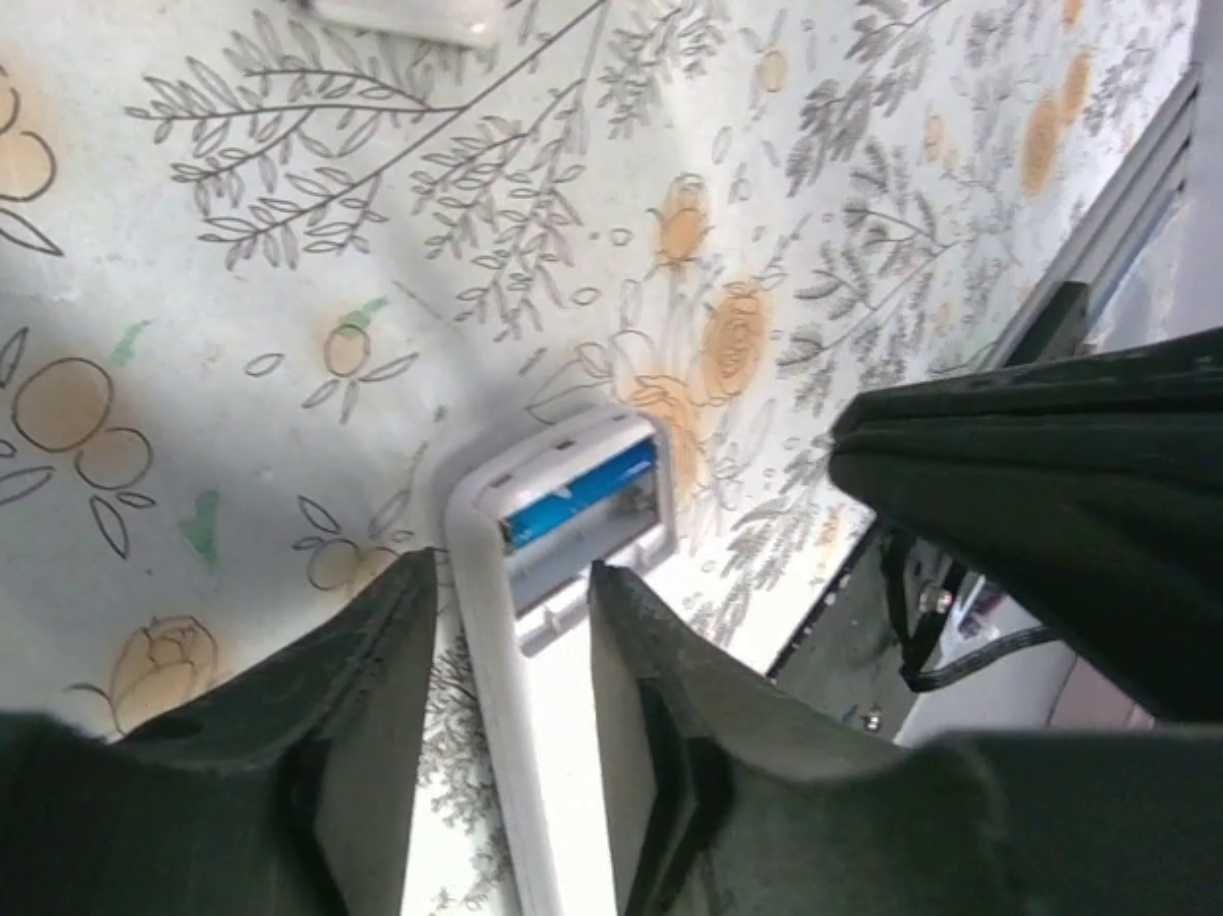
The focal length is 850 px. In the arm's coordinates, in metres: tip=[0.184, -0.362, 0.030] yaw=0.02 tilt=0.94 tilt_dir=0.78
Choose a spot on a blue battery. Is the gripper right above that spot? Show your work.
Blue battery: at (632, 464)
Spot straight below the gripper: (494, 576)
Error right in the picture ≈ 0.035 m
Error up in the picture ≈ 0.014 m
Picture right, in the arm's axes = (cos(yaw), sin(yaw)) = (cos(0.02), sin(0.02)) = (1.000, 0.020)
Picture up, in the arm's axes = (-sin(yaw), cos(yaw)) = (-0.020, 1.000)
Move = error right · picture right + error up · picture up = 0.035 · (1.000, 0.020) + 0.014 · (-0.020, 1.000) = (0.035, 0.015) m
Target = tip + move = (0.184, -0.362) + (0.035, 0.015) = (0.219, -0.347) m
Length of the move = √(0.035² + 0.015²) = 0.038 m
Lined up (within 0.02 m)? 0.038 ≥ 0.02, so no
